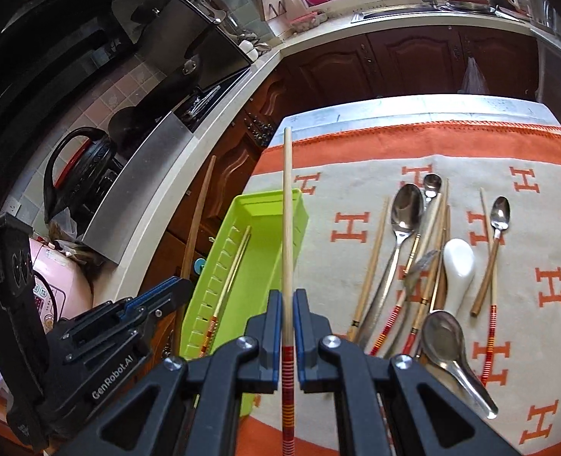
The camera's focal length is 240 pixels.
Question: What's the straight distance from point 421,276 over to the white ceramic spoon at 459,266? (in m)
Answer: about 0.044 metres

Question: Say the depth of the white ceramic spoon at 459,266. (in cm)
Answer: about 17.6 centimetres

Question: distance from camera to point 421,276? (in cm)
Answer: about 20.9 centimetres

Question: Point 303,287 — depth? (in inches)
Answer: about 10.8 inches

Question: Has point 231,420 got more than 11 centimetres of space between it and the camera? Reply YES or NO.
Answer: NO

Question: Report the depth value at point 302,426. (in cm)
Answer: about 17.7 centimetres

